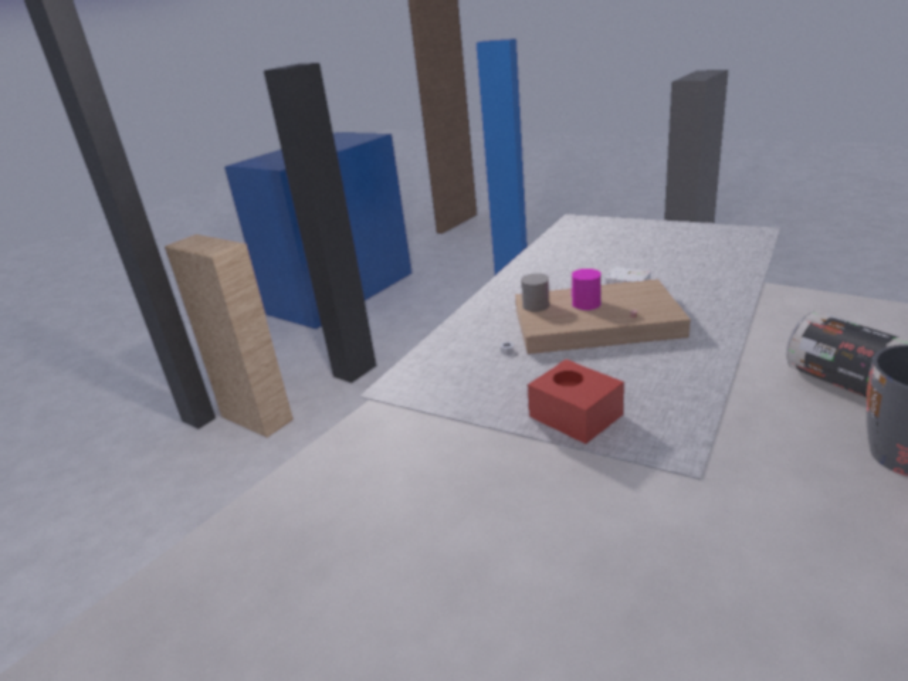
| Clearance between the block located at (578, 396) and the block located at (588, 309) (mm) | 87 |
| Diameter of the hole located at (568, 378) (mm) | 32 |
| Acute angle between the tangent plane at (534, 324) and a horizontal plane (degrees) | 0 |
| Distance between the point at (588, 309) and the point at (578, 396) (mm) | 219 |
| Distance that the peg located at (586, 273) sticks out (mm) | 43 |
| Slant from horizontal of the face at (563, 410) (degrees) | 89 |
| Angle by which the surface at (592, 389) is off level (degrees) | 0 |
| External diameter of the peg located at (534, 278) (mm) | 37 |
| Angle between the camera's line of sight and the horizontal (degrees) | 28 |
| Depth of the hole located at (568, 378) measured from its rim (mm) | 15 |
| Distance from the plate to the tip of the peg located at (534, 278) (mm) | 39 |
